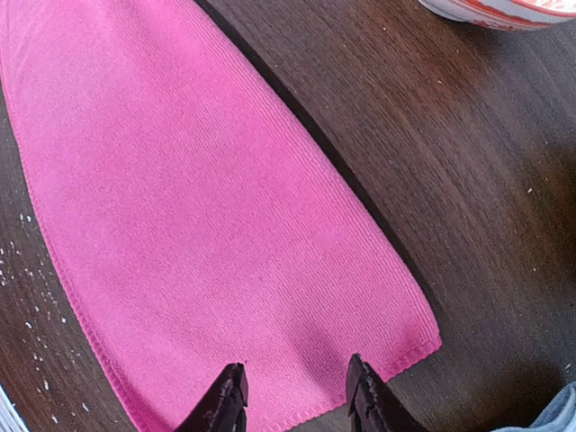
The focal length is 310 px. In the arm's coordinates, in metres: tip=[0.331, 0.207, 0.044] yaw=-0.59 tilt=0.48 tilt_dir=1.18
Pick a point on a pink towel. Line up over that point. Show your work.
Pink towel: at (211, 242)
Spot straight below the gripper: (304, 345)
Offset right in the image ≈ -0.039 m
Offset up in the image ≈ 0.045 m
Image right, in the arm's axes = (cos(yaw), sin(yaw)) = (cos(-0.59), sin(-0.59)) = (0.831, -0.556)
Image up, in the arm's axes = (-sin(yaw), cos(yaw)) = (0.556, 0.831)
Move = offset right × image right + offset up × image up = -0.039 × (0.831, -0.556) + 0.045 × (0.556, 0.831) = (-0.007, 0.059) m
New position = tip + move = (0.331, 0.207) + (-0.007, 0.059) = (0.324, 0.266) m
Distance to move = √((-0.007)² + 0.059²) = 0.059 m
Lined up already (within 0.02 m)? 0.059 ≥ 0.02, so no
